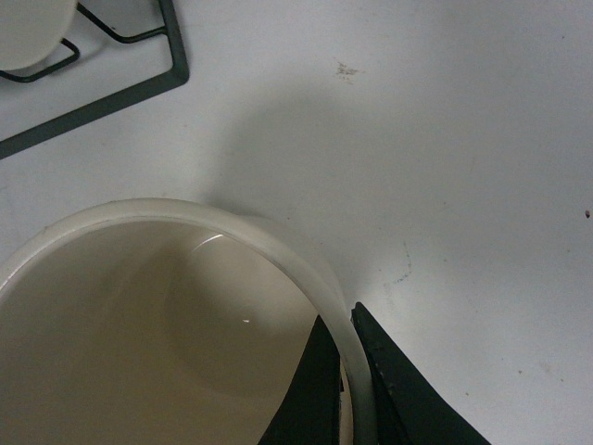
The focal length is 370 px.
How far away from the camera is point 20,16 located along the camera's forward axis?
120mm

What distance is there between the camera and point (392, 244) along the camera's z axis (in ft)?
0.539

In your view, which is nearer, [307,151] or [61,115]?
[307,151]

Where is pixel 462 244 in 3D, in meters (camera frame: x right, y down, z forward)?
(0.071, 0.007, 0.157)

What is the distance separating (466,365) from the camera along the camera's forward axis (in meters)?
0.155

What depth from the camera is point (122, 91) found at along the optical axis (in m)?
0.194

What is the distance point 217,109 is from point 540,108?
147 millimetres

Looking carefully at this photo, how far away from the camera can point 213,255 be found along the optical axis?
0.160 meters

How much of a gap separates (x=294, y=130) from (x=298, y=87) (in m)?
0.021

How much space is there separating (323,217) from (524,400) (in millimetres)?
113

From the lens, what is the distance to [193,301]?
0.524 ft

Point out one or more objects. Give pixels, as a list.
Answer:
- cup (140, 324)

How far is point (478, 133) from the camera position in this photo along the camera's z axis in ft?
0.518

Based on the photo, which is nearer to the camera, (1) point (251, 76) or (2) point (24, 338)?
(2) point (24, 338)

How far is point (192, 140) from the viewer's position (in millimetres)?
191

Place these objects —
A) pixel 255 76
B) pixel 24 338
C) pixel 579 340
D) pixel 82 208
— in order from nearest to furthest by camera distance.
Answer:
pixel 24 338
pixel 579 340
pixel 255 76
pixel 82 208

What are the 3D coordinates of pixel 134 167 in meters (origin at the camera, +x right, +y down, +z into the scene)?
(-0.088, -0.032, 0.199)

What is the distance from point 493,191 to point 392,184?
0.138ft
